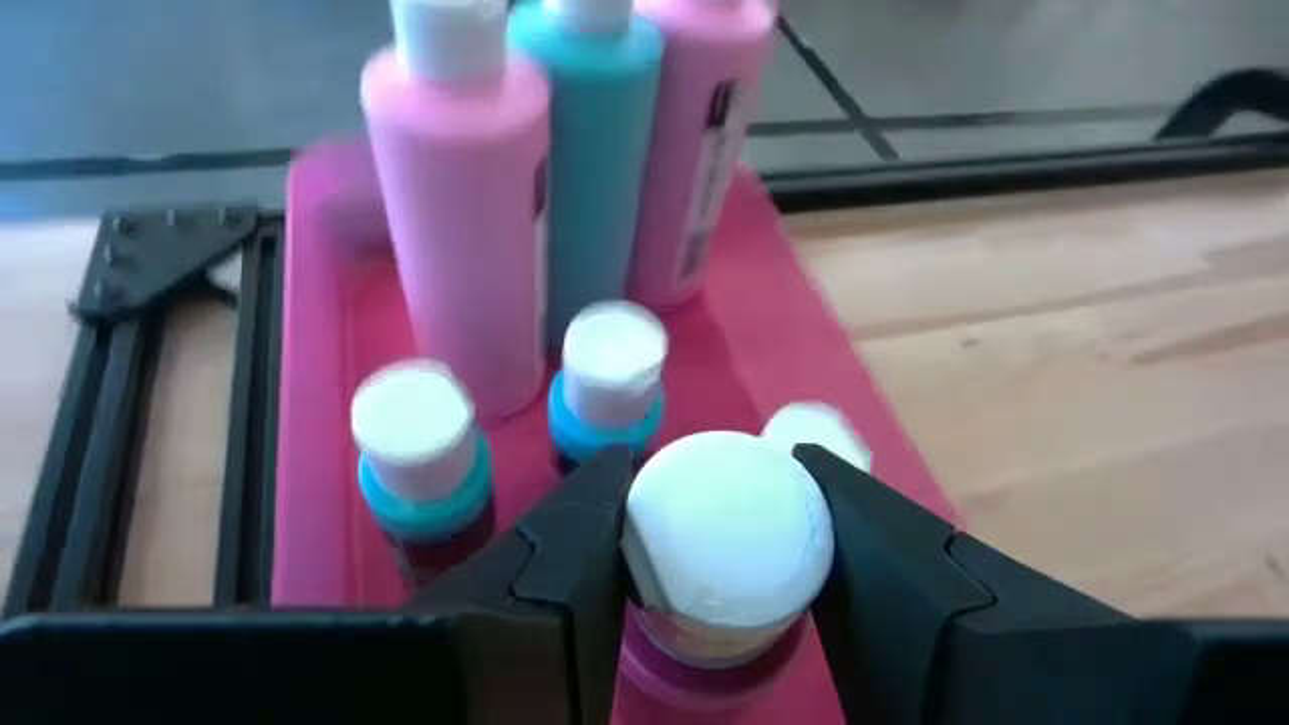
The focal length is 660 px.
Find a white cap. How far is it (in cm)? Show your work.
Position in the image: (413, 409)
Endpoints: (380, 371), (455, 486)
Apparent size = √((455 - 380)² + (486 - 371)²) = 137 px
Physical size ≈ 3.3 cm
Distance from the camera = focal length · physical size / apparent size = 660 · 3.3 / 137 = 15.9 cm
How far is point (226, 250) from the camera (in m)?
0.281
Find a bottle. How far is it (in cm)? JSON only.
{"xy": [454, 91], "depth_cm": 16.6}
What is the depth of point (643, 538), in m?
0.085
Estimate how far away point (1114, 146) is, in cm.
45.0
